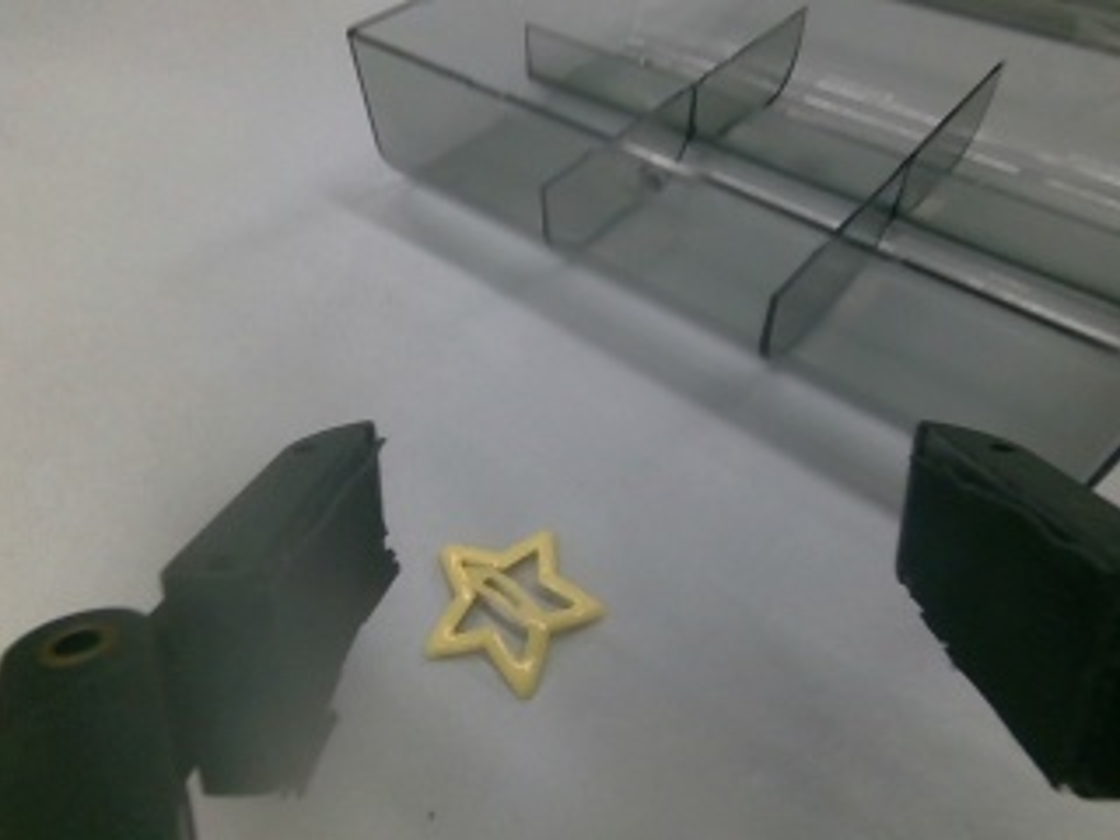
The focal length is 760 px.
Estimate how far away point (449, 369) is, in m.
0.170
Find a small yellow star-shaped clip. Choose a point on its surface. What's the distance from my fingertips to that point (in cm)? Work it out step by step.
Where the fingertips would meet: at (633, 463), depth ≈ 11.2 cm
Small yellow star-shaped clip: at (484, 586), depth ≈ 13.5 cm
Ahead = object depth − fingertip depth = 13.5 − 11.2 = 2.3 cm
Right of the fingertips ≈ -2.4 cm
Down from the fingertips ≈ 2.3 cm
Straight-line distance = √(ahead² + right² + down²) = √(2.3² + (-2.4)² + 2.3²) = 4.0 cm
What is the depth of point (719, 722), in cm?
11.9
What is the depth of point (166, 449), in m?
0.158
